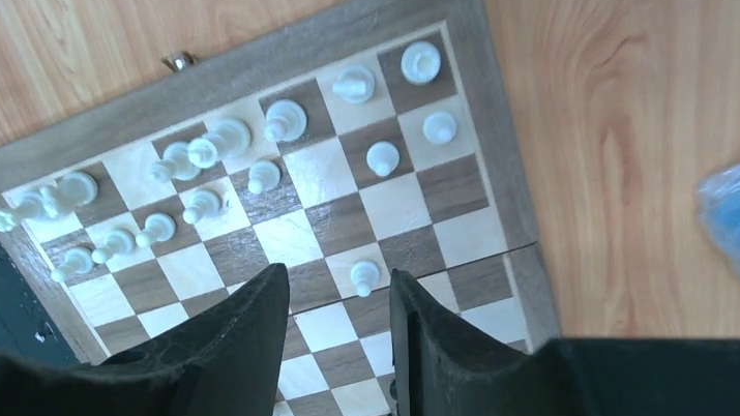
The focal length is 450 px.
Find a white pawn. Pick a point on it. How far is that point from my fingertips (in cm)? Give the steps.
Where the fingertips would meet: pixel (336, 276), depth ≈ 14.9 cm
White pawn: pixel (284, 116), depth ≈ 20.9 cm
Ahead = object depth - fingertip depth = 20.9 - 14.9 = 6.0 cm
Right of the fingertips ≈ -2.7 cm
Down from the fingertips ≈ -6.8 cm
Straight-line distance = √(ahead² + right² + down²) = √(6.0² + (-2.7)² + (-6.8)²) = 9.5 cm
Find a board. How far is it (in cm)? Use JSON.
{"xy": [437, 219], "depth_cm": 23.4}
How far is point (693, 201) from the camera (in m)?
0.25
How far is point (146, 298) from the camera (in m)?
0.26
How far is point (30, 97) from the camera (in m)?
0.25
